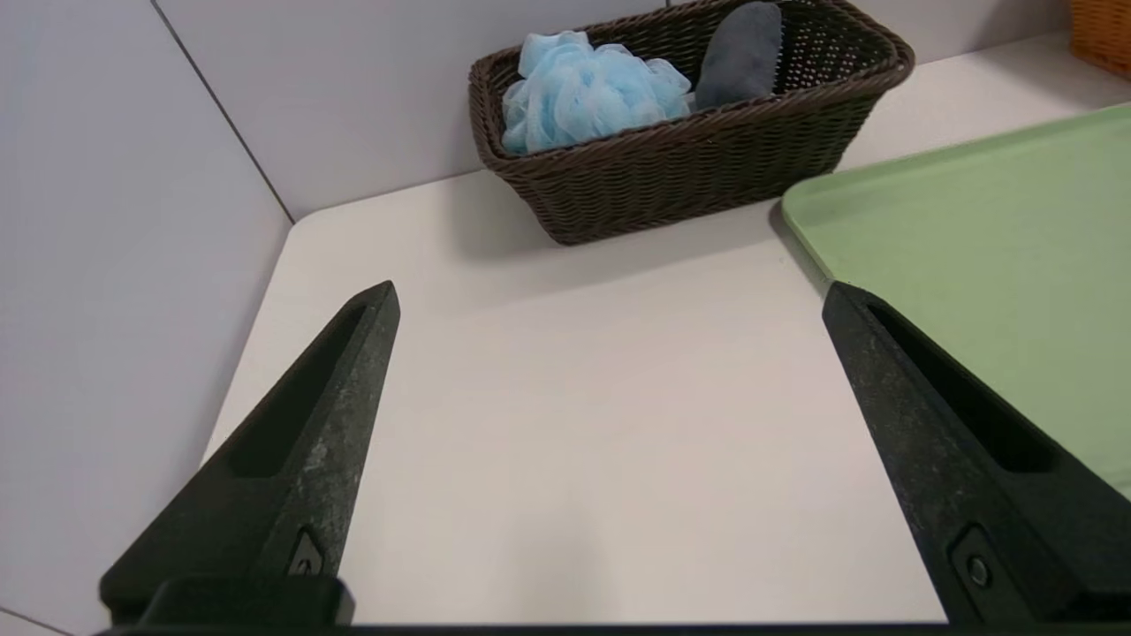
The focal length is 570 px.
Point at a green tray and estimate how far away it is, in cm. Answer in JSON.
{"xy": [989, 238], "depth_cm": 36.5}
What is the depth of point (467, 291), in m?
0.44
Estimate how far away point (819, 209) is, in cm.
41.9
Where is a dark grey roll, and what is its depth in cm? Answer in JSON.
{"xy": [740, 52], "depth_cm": 42.9}
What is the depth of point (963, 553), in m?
0.08
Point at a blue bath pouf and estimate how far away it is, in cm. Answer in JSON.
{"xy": [587, 87], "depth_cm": 38.8}
